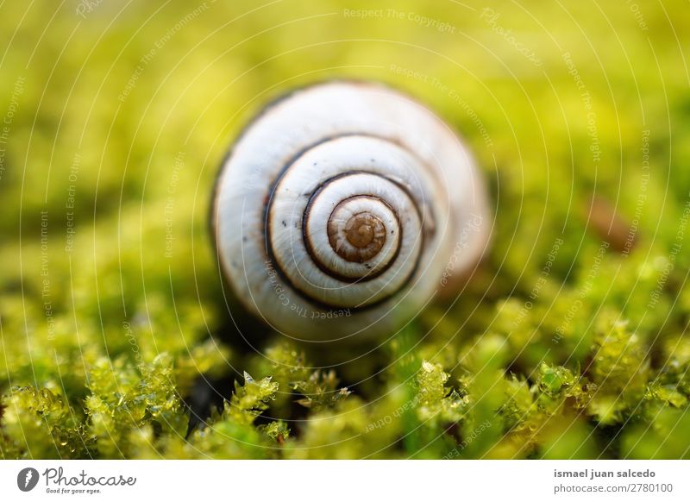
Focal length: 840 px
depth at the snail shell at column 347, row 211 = 47 mm
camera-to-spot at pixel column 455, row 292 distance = 57 mm
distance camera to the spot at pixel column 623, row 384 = 51 mm
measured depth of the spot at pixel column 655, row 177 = 63 mm
